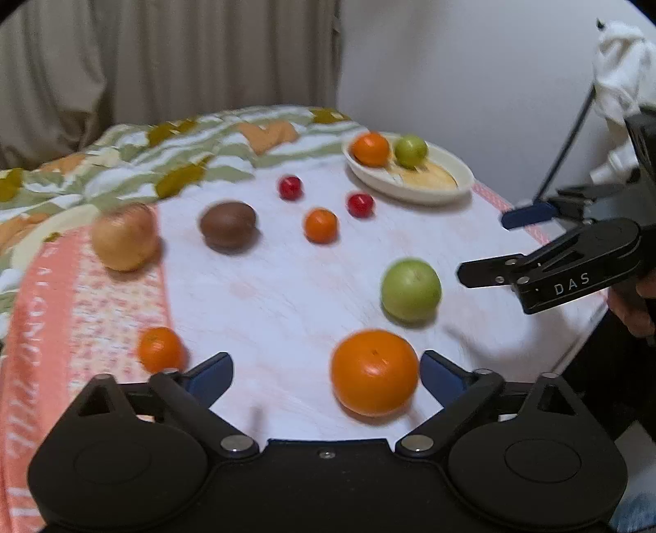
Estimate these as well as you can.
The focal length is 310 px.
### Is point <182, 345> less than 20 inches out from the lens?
Yes.

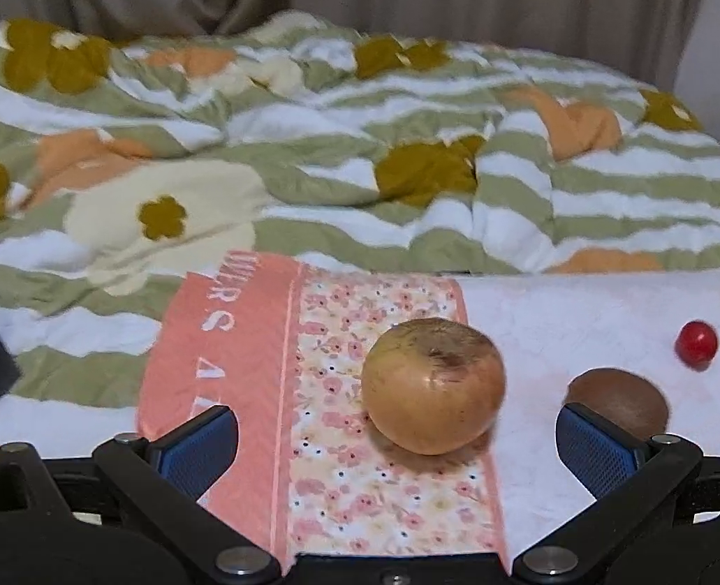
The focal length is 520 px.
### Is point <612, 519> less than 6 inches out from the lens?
Yes.

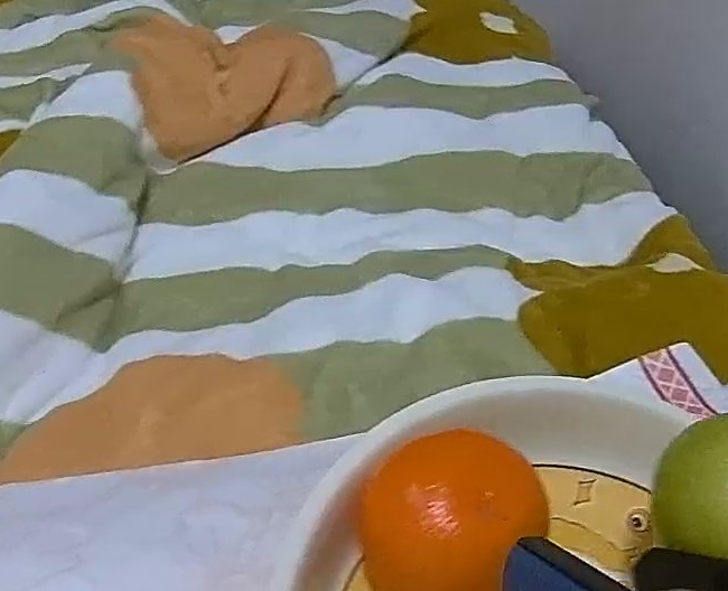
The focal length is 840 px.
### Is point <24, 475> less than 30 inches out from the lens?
Yes.

